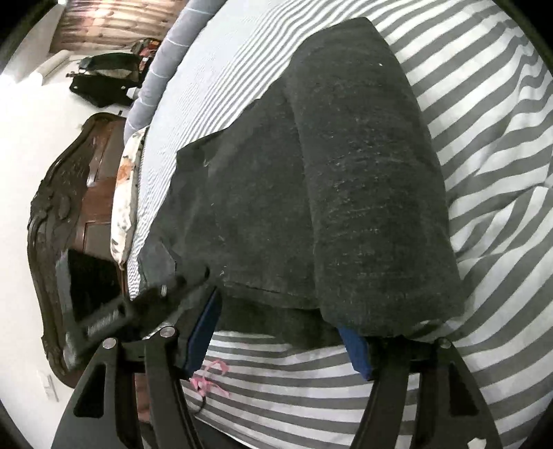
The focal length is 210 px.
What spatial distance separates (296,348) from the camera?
13.6cm

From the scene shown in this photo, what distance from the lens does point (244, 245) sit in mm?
172

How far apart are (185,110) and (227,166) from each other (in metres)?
0.302

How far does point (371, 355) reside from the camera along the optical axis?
61 mm

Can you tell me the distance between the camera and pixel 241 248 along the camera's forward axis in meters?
0.176

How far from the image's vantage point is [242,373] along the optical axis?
17.1 centimetres

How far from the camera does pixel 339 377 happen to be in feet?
0.347

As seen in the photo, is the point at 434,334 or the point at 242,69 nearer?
the point at 434,334

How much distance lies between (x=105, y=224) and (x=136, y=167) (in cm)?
46.5

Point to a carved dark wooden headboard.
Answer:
[65, 214]

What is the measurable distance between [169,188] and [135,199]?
56.9 centimetres

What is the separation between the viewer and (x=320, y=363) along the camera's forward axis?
0.395ft

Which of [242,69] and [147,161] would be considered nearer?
[242,69]

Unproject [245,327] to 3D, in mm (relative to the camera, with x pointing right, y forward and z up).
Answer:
(-26, 175, -82)

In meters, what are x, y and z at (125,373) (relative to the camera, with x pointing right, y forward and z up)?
(-0.055, 0.051, -0.051)

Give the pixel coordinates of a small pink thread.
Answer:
(201, 385)

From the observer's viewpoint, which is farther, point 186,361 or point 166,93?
point 166,93

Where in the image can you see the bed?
(484, 145)

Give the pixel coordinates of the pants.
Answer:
(311, 193)

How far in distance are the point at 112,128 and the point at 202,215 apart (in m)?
1.816

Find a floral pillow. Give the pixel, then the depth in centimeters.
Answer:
(126,186), 70.6 centimeters

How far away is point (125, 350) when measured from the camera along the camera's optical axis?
0.061 m
